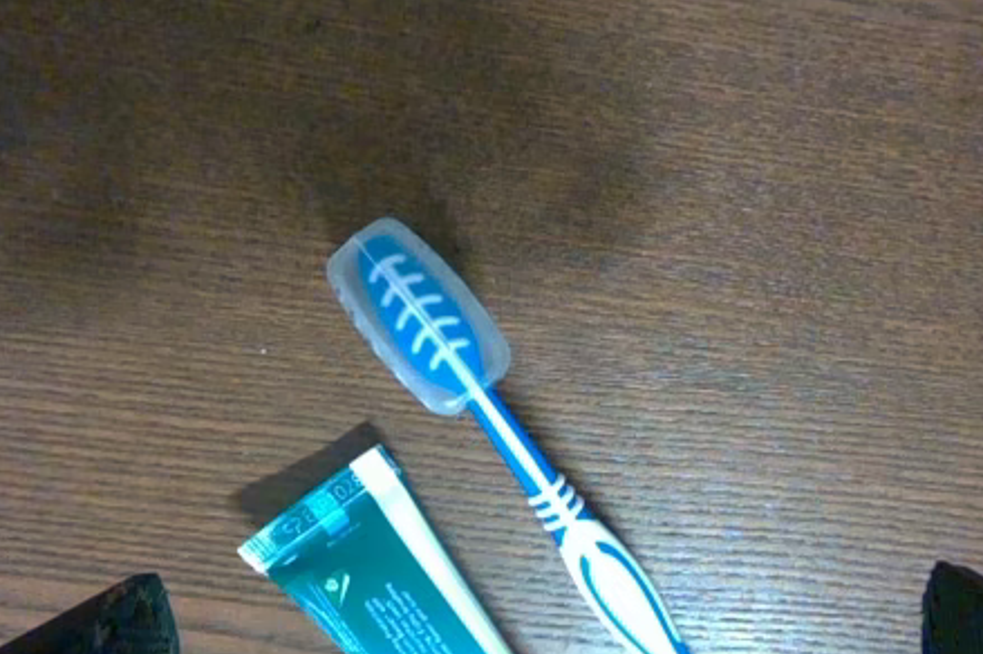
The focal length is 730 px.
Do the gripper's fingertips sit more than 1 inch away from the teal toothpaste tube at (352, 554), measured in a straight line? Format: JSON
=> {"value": true}
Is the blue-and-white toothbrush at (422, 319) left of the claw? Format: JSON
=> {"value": true}
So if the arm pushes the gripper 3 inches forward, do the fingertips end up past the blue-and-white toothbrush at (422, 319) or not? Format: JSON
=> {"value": true}
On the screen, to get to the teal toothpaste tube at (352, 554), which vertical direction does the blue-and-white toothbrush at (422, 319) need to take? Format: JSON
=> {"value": "down"}
